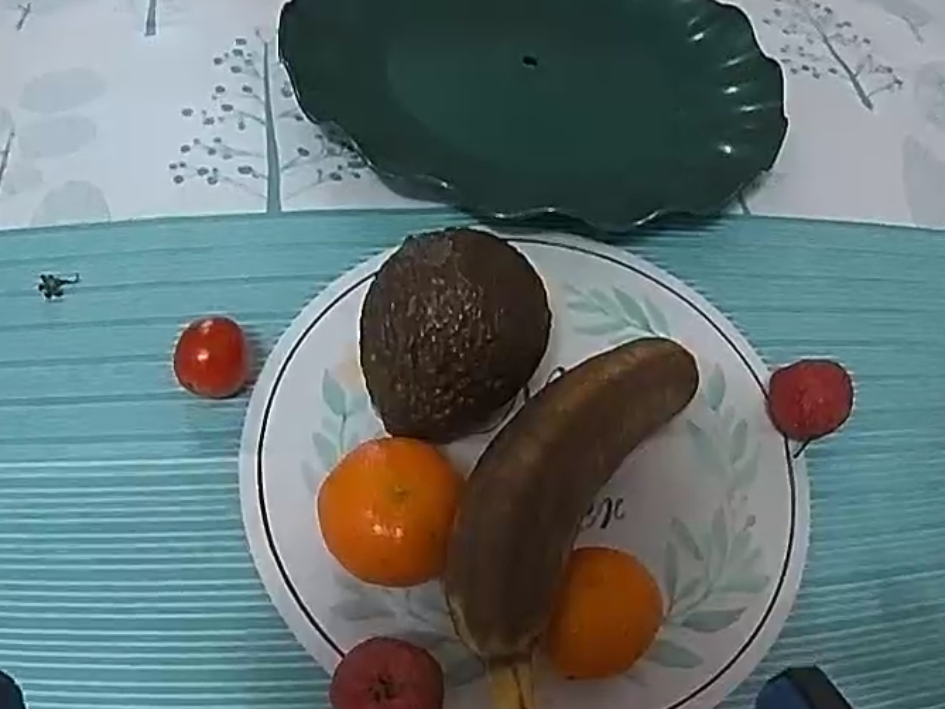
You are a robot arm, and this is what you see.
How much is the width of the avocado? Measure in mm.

62 mm

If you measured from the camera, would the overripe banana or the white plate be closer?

the overripe banana

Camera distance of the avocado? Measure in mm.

262 mm

